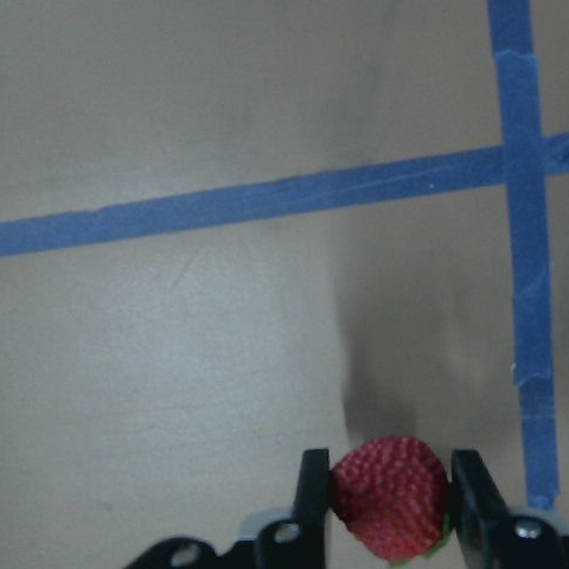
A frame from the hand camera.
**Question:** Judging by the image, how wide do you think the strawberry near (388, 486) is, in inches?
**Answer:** 1.2

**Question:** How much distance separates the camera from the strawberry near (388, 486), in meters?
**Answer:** 0.141

